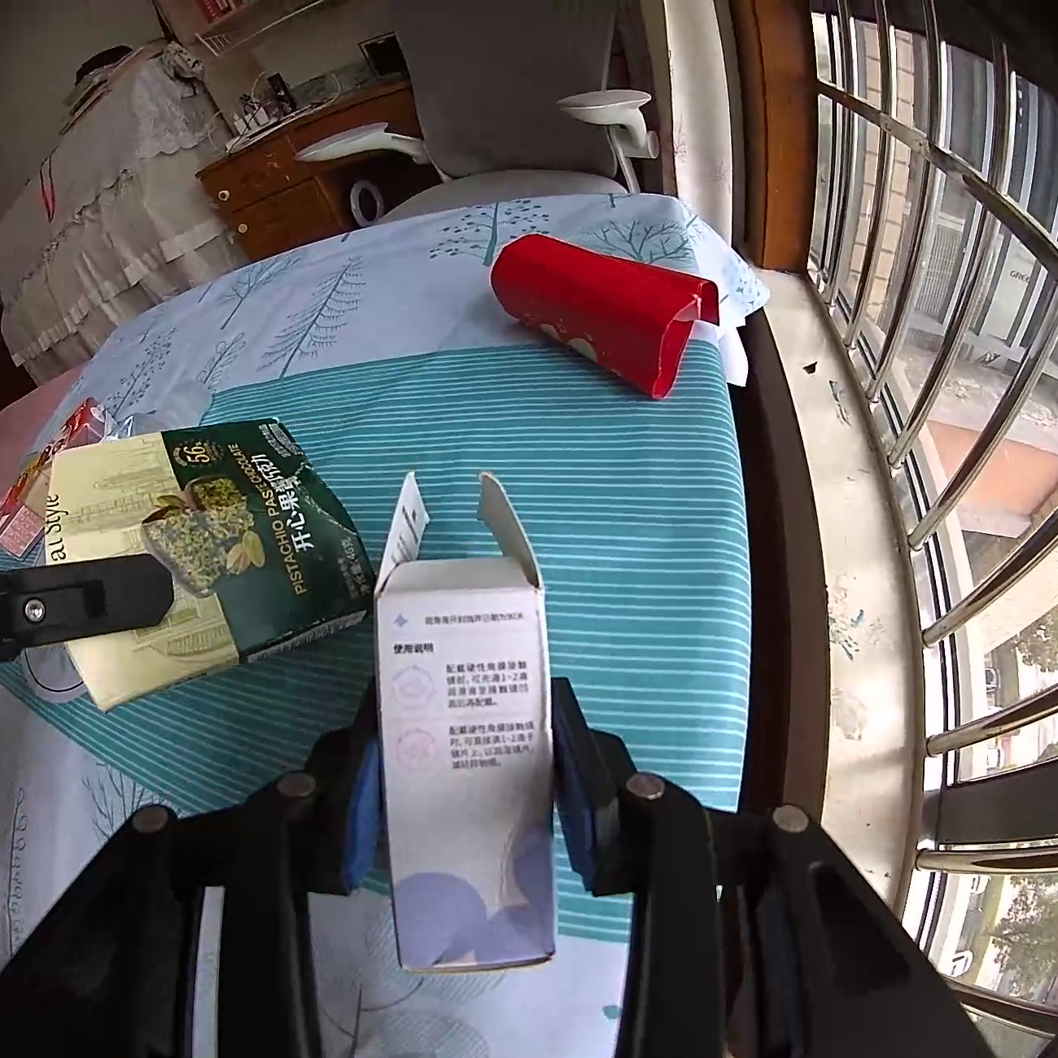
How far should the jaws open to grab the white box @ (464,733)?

Approximately 3.3 cm.

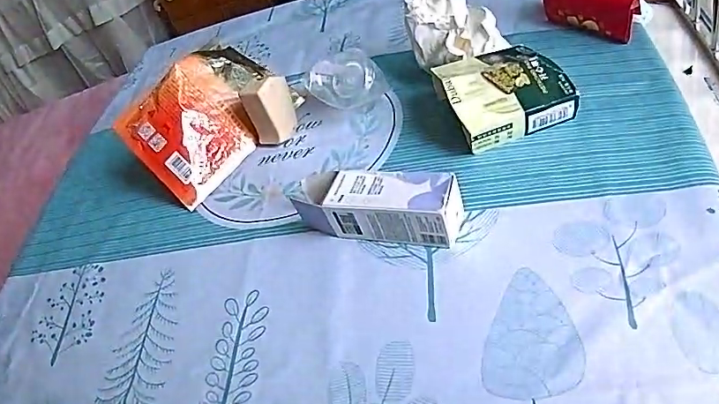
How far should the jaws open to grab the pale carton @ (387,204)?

Approximately 4.7 cm.

